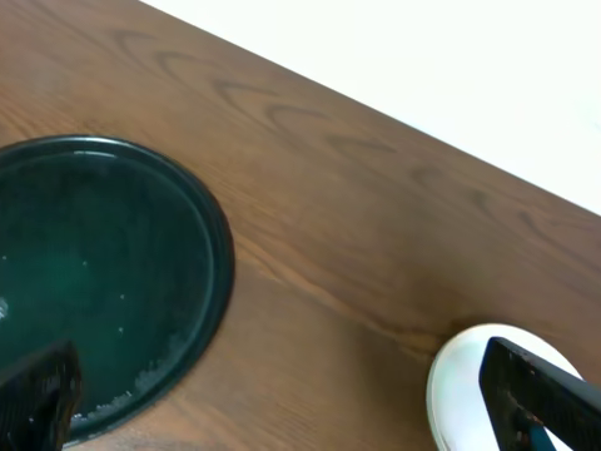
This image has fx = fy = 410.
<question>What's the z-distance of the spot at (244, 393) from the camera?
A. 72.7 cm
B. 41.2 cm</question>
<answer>B</answer>
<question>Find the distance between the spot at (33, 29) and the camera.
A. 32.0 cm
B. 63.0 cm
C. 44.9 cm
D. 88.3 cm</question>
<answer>B</answer>
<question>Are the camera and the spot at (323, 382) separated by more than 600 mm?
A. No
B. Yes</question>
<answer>A</answer>
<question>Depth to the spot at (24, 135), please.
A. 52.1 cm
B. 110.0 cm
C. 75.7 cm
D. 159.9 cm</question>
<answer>A</answer>
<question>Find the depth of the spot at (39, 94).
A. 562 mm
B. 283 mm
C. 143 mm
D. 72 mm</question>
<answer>A</answer>
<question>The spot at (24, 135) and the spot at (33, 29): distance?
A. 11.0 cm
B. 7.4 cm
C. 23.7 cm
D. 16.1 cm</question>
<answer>C</answer>
